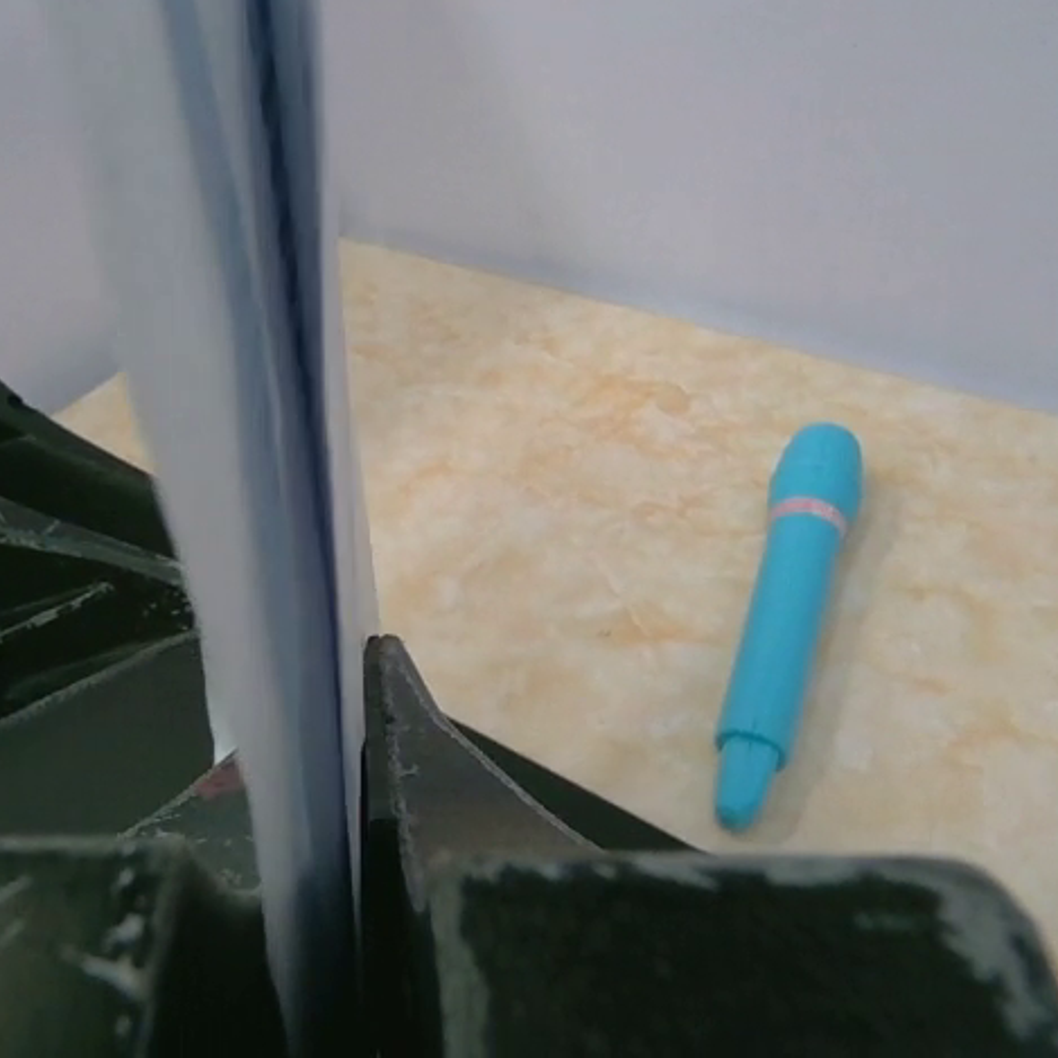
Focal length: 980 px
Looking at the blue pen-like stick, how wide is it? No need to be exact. 31 millimetres
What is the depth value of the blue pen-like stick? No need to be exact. 501 millimetres
